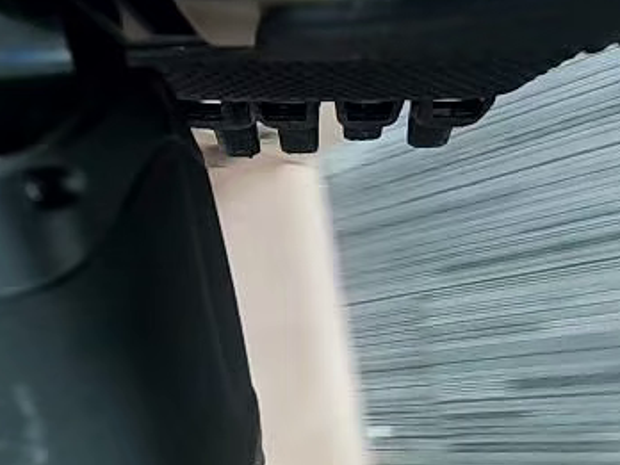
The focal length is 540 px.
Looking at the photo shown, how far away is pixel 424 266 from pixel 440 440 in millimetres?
218

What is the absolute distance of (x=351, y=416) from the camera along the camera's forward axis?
0.71m

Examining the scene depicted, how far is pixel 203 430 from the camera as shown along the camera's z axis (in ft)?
0.21

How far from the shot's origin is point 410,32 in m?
0.06

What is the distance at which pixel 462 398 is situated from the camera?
0.63 meters

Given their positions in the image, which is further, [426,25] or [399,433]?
[399,433]

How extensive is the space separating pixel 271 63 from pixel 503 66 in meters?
0.03

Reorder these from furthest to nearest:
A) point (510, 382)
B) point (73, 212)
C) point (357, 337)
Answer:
point (357, 337), point (510, 382), point (73, 212)

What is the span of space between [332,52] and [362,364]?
685 mm

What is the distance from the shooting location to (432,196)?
0.67m

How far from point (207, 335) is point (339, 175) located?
69.1 cm

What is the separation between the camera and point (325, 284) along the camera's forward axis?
730 mm

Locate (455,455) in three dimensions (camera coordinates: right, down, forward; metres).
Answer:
(0.177, 0.271, 0.630)

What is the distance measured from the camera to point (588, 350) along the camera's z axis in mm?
550

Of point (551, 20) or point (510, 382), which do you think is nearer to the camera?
point (551, 20)

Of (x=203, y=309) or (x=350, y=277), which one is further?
(x=350, y=277)

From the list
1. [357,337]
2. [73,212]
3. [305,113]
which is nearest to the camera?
[73,212]

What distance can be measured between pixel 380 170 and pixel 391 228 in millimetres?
80

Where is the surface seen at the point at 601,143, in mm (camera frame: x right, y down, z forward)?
(306, -94, 553)

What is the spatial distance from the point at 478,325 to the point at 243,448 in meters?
0.59

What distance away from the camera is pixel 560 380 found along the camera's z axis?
56.5 centimetres

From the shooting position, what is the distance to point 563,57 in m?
0.07

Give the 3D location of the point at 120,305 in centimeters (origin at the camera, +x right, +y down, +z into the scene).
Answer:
(-1.9, 0.7, 5.4)
